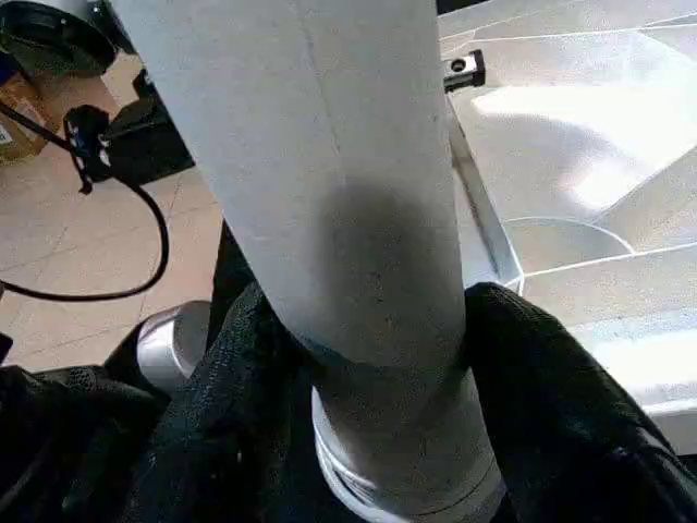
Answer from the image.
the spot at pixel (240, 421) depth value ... 0.07 m
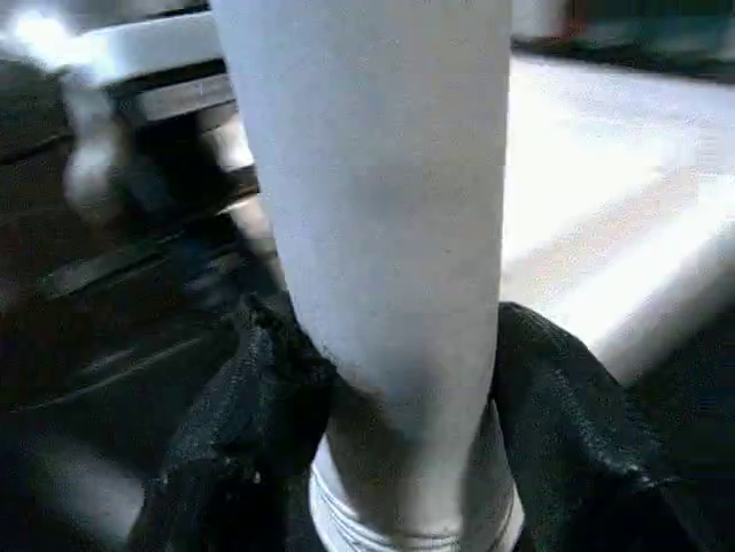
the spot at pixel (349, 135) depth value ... 0.06 m
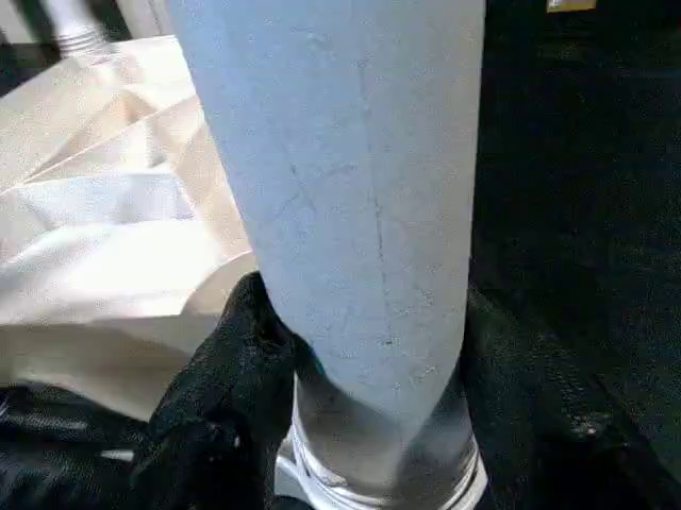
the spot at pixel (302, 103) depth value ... 0.05 m
